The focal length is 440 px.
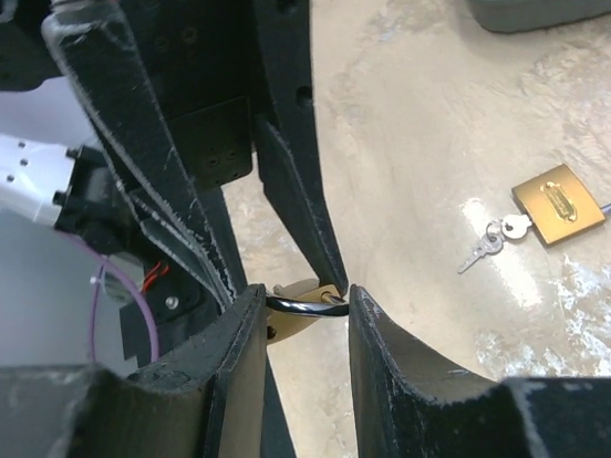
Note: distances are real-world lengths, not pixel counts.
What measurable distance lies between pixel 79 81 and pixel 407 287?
0.309 meters

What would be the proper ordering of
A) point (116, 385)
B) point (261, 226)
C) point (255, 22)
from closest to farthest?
point (116, 385)
point (255, 22)
point (261, 226)

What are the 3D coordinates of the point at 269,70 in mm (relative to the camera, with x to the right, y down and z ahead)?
(-12, -55, 153)

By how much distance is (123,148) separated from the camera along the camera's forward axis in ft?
0.463

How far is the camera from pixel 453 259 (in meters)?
0.370

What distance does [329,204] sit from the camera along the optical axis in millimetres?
451

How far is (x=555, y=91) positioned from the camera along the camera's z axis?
389 millimetres

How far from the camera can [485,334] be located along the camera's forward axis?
33.5 cm

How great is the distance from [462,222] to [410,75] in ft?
0.607

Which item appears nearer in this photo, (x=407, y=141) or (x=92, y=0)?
(x=92, y=0)

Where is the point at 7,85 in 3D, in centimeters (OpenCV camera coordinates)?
(-15.8, -7.6, 23.4)

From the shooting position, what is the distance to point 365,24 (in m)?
0.531

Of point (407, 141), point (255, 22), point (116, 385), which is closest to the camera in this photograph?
point (116, 385)

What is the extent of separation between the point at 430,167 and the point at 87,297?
44.0cm

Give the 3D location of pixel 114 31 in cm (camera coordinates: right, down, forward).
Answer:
(-5.4, -5.5, 12.4)

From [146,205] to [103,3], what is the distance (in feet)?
0.256

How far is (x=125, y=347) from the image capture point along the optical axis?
487 millimetres

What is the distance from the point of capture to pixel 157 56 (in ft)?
0.496

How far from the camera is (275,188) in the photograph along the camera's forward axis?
194 millimetres

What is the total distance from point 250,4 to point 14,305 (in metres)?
0.636

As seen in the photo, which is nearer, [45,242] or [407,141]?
[407,141]

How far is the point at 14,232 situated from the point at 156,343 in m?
0.389

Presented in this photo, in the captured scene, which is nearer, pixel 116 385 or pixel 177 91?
pixel 116 385
